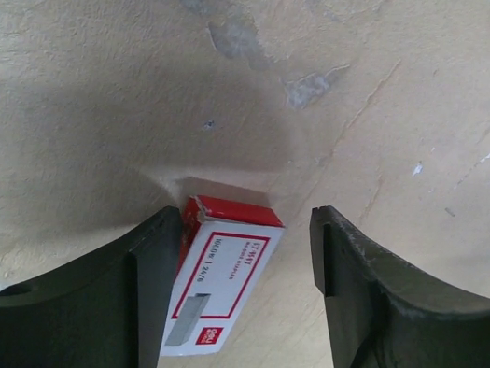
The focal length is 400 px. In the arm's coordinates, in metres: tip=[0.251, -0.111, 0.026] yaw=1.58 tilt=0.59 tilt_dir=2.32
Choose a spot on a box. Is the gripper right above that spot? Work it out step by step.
Box: pixel (234, 230)
Going straight down, the gripper lands at: (239, 200)
Gap right in the picture ≈ -0.006 m
Gap up in the picture ≈ -0.006 m
Picture right, in the arm's axes = (cos(yaw), sin(yaw)) = (cos(1.58), sin(1.58)) = (-0.009, 1.000)
Picture up, in the arm's axes = (-sin(yaw), cos(yaw)) = (-1.000, -0.009)
Move = gap right · picture right + gap up · picture up = -0.006 · (-0.009, 1.000) + (-0.006) · (-1.000, -0.009) = (0.006, -0.006) m
New position = tip + move = (0.251, -0.111) + (0.006, -0.006) = (0.257, -0.117) m
Length of the move = √(0.006² + (-0.006)²) = 0.008 m
Lined up (within 0.02 m)? 0.008 < 0.02, so yes
